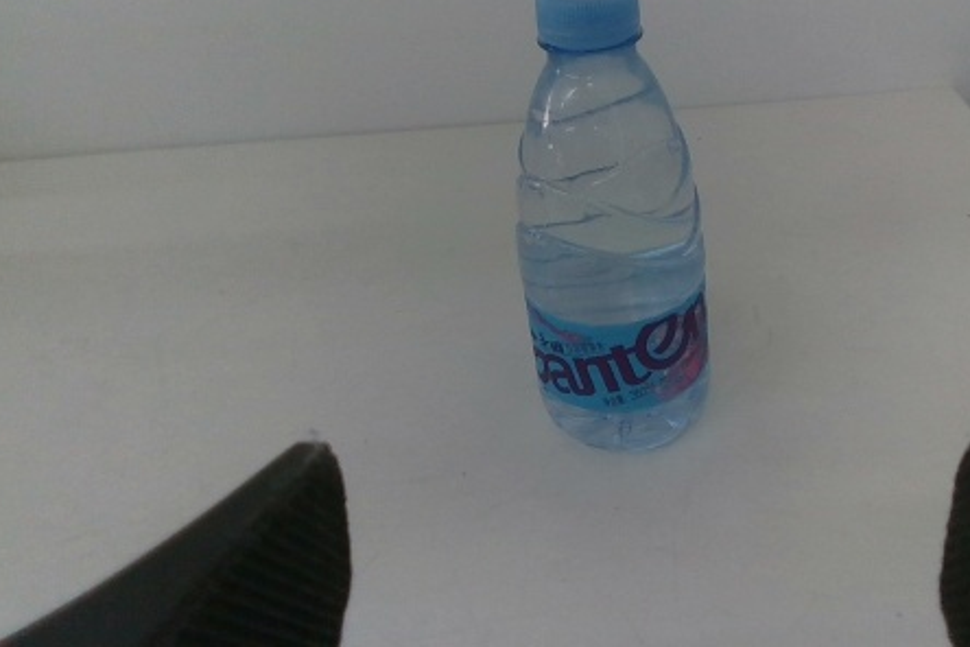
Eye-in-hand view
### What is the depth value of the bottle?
320 mm

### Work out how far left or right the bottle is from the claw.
left 1 mm

